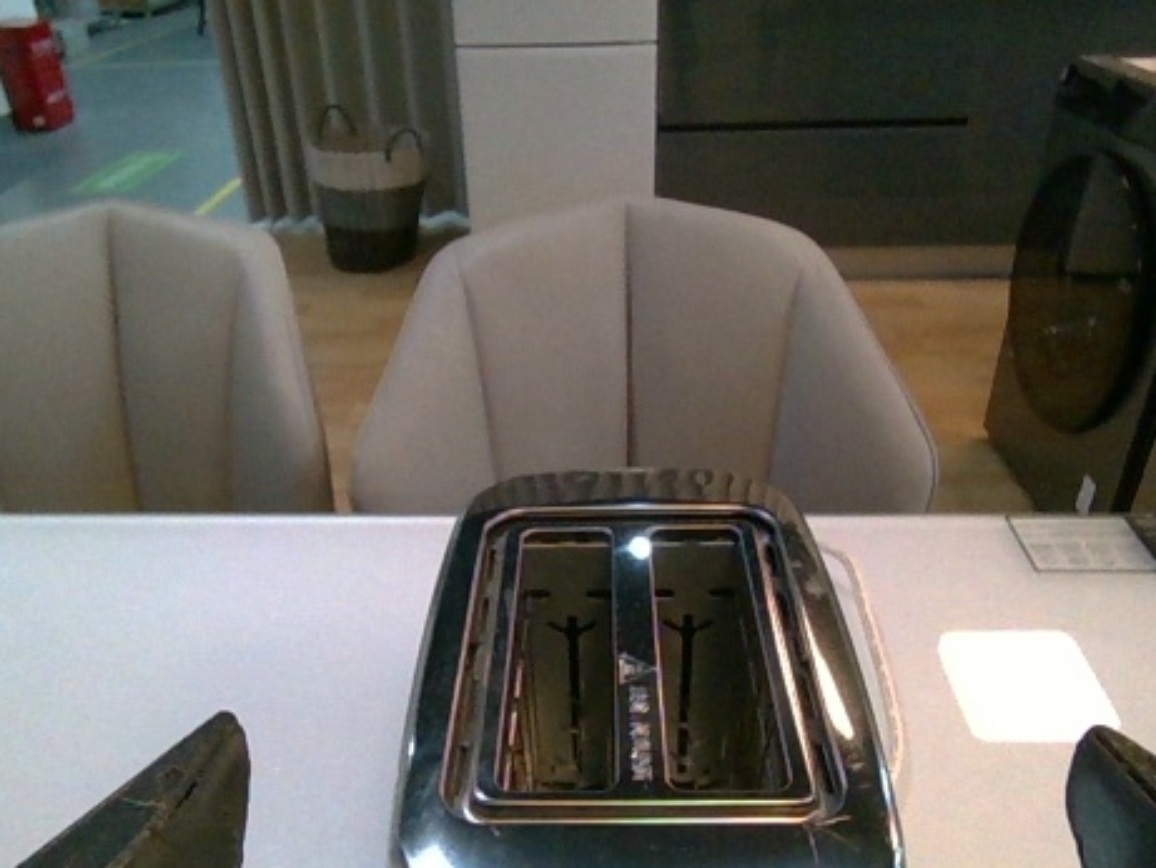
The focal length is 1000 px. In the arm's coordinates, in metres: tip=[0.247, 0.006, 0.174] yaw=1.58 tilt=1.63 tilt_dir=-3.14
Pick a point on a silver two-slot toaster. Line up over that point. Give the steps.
Silver two-slot toaster: at (638, 748)
Spot straight below the gripper: below the image
Error right in the image: about 0.008 m
Error up in the image: about 0.170 m
Image right, in the arm's axes = (cos(yaw), sin(yaw)) = (cos(1.58), sin(1.58)) = (-0.009, 1.000)
Image up, in the arm's axes = (-sin(yaw), cos(yaw)) = (-1.000, -0.009)
Move = error right * image right + error up * image up = 0.008 * (-0.009, 1.000) + 0.170 * (-1.000, -0.009) = (-0.170, 0.006) m
Target = tip + move = (0.247, 0.006) + (-0.170, 0.006) = (0.077, 0.012) m
Distance to move = sqrt((-0.170)^2 + 0.006^2) = 0.170 m
Lined up to begin with (within 0.02 m)? 0.170 >= 0.02, so no
